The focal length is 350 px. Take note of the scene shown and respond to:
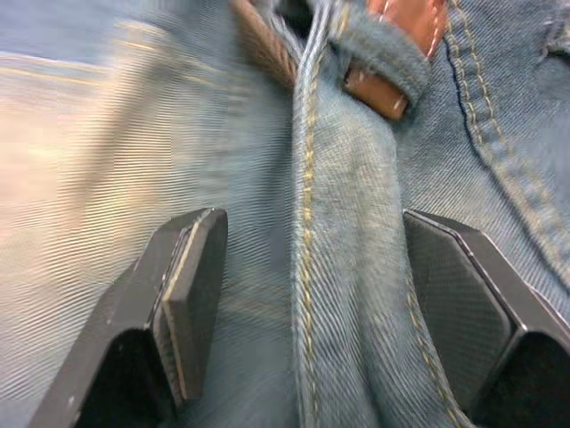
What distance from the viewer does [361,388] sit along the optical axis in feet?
0.248

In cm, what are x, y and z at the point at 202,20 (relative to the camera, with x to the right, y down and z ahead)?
(-2.7, -6.5, 11.7)

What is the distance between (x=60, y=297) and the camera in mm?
88

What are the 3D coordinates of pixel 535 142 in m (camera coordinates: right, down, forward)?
(0.078, -0.022, 0.107)

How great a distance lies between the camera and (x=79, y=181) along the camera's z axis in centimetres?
9.8

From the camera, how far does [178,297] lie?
61 millimetres

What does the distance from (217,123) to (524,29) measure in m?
0.104

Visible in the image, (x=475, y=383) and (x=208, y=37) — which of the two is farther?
(x=208, y=37)

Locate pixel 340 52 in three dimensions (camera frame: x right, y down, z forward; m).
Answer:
(0.015, -0.043, 0.093)

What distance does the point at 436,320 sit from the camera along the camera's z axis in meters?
0.078

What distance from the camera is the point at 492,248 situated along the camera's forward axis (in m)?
0.072

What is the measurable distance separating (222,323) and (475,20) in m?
0.120

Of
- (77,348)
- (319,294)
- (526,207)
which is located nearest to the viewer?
(77,348)

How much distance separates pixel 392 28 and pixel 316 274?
0.226 ft

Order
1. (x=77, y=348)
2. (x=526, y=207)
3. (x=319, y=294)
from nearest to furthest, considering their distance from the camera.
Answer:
(x=77, y=348) < (x=319, y=294) < (x=526, y=207)

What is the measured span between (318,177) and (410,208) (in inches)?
1.45

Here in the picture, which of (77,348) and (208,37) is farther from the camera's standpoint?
(208,37)

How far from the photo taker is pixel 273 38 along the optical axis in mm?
104

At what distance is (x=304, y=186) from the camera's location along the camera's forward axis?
0.082m

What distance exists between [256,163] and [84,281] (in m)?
0.058

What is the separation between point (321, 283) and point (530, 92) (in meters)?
0.097

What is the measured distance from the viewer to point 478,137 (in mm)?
108

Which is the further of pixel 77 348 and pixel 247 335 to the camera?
pixel 247 335
